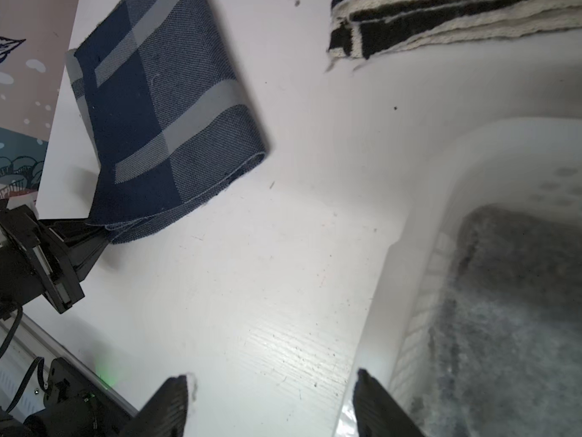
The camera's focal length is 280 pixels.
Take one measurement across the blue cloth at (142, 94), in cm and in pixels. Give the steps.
Actual span ≈ 27.8 cm
Endpoints: (111, 12), (187, 213)
Apparent span = √((187 − 111)² + (213 − 12)²) = 215 px
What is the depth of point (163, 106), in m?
0.33
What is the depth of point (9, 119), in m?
0.47
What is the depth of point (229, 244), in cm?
30.0
